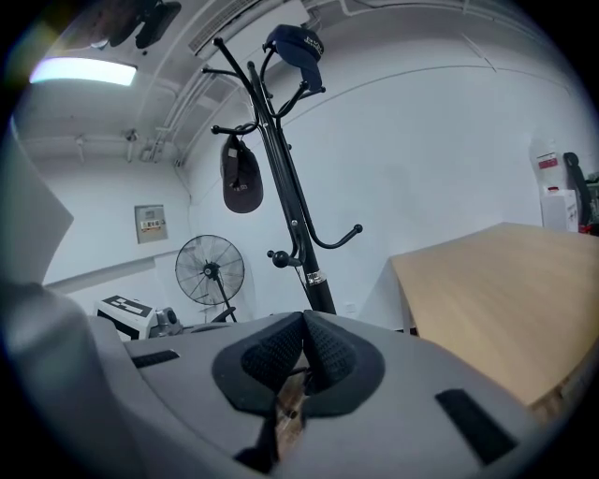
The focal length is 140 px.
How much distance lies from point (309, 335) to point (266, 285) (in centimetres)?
152.6

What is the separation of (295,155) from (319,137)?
262mm

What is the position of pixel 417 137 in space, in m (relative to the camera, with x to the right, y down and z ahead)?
(0.861, -0.767, 0.740)

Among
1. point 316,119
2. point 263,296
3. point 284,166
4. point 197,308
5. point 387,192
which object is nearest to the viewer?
point 284,166

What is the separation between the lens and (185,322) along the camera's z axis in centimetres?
154.5

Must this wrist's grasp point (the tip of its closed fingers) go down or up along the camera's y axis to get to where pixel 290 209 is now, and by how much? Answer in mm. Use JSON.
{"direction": "up", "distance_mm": 117}

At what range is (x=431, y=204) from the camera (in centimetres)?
78.2

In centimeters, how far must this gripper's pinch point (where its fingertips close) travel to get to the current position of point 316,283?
19.6

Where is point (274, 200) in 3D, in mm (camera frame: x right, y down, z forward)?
(-263, -372, 1309)

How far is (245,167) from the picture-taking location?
466 millimetres

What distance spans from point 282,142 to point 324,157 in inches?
35.81

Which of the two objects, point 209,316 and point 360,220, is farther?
point 209,316

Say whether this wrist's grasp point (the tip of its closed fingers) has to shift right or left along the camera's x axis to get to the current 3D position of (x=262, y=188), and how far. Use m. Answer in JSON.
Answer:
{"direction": "left", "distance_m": 0.128}

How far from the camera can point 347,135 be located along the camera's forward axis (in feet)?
3.147

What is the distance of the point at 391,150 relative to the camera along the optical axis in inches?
33.31

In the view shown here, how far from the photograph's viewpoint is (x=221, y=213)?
166.4 cm

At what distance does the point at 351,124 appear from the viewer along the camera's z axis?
931 mm

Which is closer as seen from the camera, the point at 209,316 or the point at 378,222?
the point at 378,222

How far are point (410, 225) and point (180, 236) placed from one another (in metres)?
2.824

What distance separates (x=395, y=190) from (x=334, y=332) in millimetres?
1116

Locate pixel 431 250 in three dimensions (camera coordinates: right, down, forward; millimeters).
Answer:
(857, 70, 745)

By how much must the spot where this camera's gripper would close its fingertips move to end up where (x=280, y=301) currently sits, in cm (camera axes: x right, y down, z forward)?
(-23.1, 61.7, 134.2)

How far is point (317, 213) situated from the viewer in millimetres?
1146

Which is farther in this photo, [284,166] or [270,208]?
[270,208]

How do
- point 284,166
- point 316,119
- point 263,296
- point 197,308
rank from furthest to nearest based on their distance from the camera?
point 197,308 → point 263,296 → point 316,119 → point 284,166

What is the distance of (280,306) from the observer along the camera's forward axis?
145.9 centimetres

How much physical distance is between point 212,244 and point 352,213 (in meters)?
1.509
